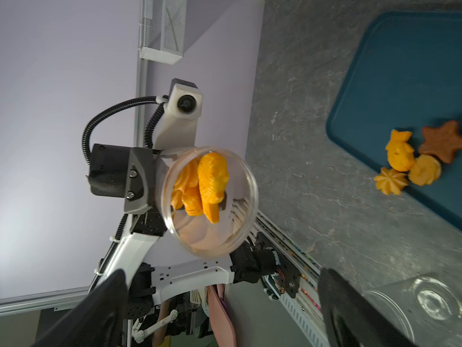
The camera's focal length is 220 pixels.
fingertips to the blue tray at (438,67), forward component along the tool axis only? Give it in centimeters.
~26 centimeters

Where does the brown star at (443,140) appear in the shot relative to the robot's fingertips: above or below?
Above

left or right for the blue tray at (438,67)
Right

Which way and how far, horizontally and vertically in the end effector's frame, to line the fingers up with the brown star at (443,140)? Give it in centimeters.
Right: 28 centimeters / down: 2 centimeters

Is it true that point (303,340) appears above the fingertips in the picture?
No

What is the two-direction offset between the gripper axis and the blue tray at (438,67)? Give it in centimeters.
Right: 29 centimeters / up: 6 centimeters

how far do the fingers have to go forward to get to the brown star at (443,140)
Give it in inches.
~8 inches

